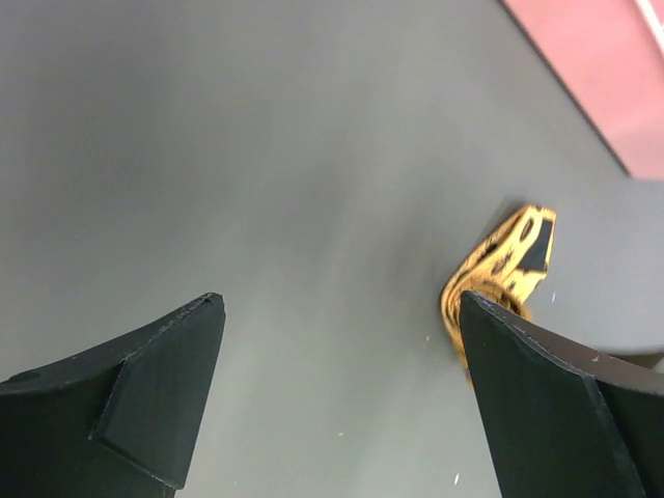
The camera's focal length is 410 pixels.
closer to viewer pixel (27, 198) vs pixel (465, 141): Pixel (27, 198).
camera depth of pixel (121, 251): 0.196 metres.
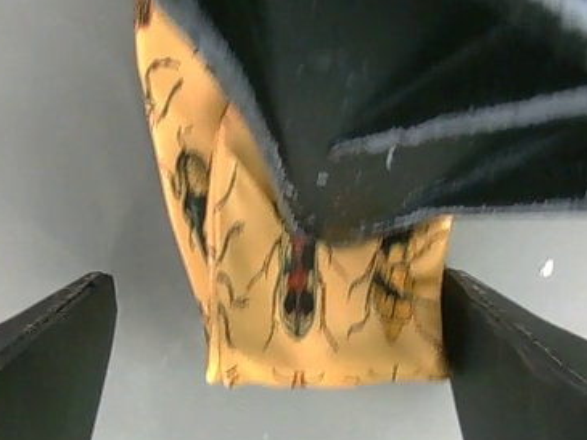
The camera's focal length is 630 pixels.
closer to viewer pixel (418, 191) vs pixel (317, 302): Pixel (418, 191).
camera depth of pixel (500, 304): 0.121 metres.
